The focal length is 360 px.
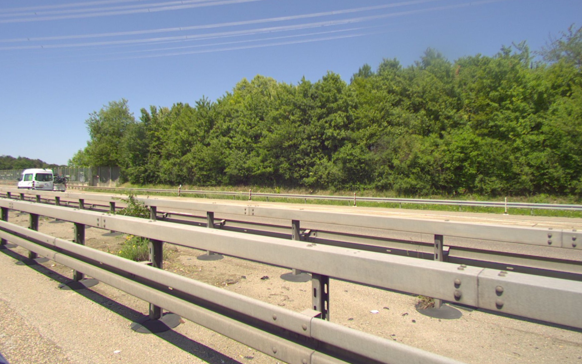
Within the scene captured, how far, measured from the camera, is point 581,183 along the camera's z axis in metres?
25.6

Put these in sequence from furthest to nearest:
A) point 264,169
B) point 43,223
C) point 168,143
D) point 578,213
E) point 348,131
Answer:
point 168,143, point 264,169, point 348,131, point 578,213, point 43,223

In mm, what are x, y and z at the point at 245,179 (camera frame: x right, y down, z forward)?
(-5293, -259, 40918)

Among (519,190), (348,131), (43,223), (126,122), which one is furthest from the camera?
(126,122)

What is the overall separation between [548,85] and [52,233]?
3277 cm

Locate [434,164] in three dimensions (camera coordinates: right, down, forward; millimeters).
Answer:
(11702, -1387, 30266)

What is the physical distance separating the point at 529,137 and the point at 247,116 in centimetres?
2662

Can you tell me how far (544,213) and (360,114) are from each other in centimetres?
1669

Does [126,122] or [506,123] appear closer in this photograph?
[506,123]

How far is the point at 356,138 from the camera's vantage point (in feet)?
113

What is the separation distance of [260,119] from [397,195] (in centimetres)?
1819

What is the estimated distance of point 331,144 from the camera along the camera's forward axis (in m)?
35.2

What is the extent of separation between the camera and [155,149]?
1910 inches

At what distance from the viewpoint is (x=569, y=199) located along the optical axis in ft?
86.5

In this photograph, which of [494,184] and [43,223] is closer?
[43,223]

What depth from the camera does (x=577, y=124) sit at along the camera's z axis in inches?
1086

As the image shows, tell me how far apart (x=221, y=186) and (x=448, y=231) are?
32.9 metres

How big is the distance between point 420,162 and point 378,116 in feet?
20.1

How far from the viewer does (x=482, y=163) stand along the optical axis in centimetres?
2939

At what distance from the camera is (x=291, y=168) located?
36.9 metres

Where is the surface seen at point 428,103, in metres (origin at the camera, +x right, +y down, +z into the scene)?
(11.91, -6.62, 31.76)

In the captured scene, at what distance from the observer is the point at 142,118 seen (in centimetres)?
4890
